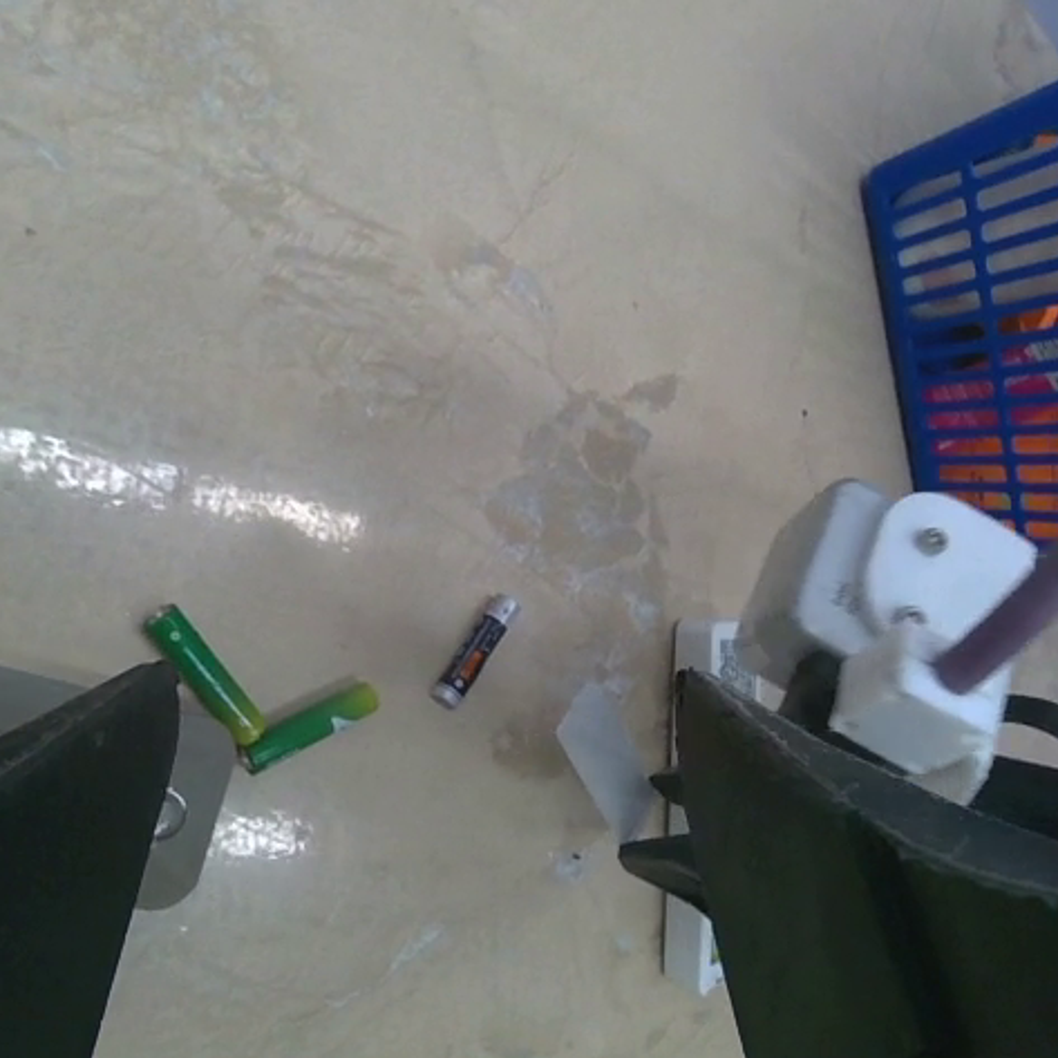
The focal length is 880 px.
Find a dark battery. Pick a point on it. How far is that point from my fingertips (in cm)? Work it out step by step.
Where the fingertips would meet: at (422, 688), depth ~ 14.8 cm
Dark battery: at (475, 652), depth ~ 28.7 cm
Ahead = object depth - fingertip depth = 28.7 - 14.8 = 13.9 cm
Right of the fingertips ~ 1.0 cm
Down from the fingertips ~ 1.1 cm
Total distance = sqrt(ahead**2 + right**2 + down**2) = sqrt(13.9**2 + 1.0**2 + 1.1**2) = 14.0 cm
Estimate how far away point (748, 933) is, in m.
0.108
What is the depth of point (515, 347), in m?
0.309
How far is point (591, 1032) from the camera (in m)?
0.332
